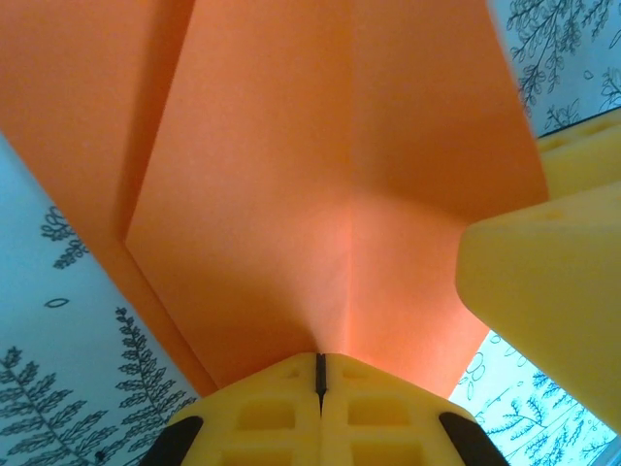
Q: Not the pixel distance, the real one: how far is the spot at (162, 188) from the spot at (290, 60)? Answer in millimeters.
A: 34 millimeters
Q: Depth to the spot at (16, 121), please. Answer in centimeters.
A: 5.6 centimeters
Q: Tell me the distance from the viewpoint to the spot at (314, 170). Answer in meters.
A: 0.081 meters
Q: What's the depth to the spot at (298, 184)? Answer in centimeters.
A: 8.0 centimeters
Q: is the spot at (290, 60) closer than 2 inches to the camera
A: Nope
